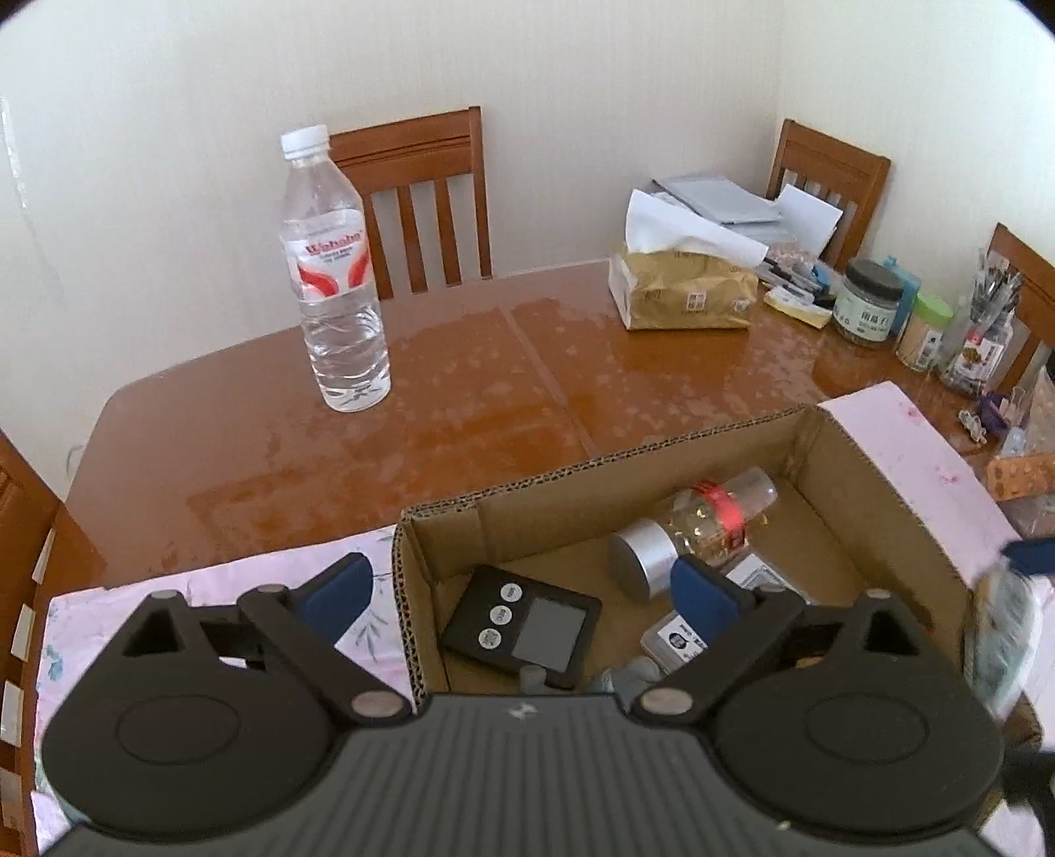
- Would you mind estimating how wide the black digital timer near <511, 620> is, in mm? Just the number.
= 66
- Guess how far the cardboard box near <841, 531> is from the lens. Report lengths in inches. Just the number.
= 9.8
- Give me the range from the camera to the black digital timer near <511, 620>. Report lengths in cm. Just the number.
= 22.5
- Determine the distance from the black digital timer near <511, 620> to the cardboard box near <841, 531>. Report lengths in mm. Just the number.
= 202
